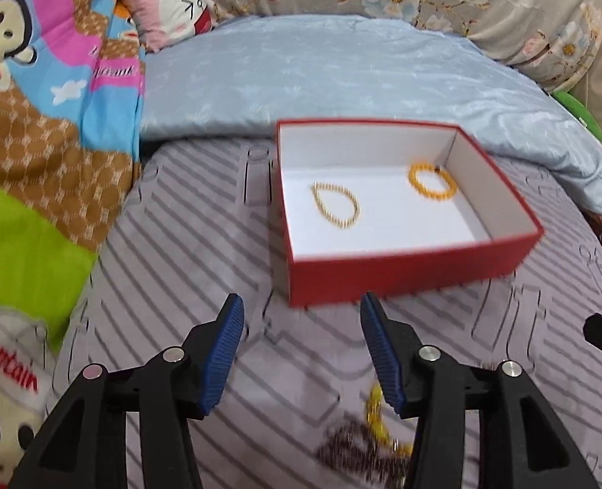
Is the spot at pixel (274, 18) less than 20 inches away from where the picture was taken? No
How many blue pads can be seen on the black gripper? There are two blue pads on the gripper.
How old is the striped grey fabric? The photo can't tell us how old the striped fabric is.
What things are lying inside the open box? A pale gold beaded loop and an orange beaded loop are in the box.
